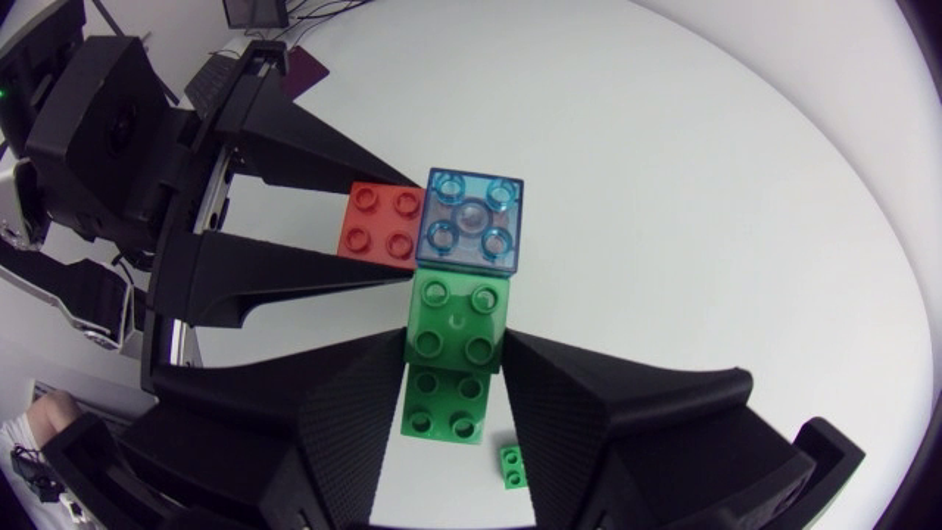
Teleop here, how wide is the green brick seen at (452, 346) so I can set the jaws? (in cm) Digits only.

2.9

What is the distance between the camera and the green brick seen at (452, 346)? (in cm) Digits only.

9.9

